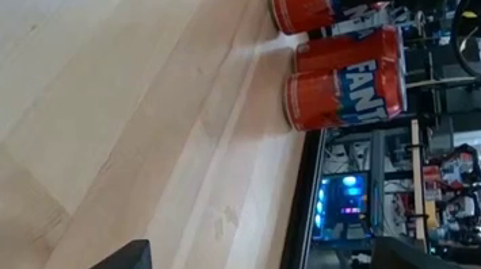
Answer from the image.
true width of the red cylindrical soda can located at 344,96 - 6.2 cm
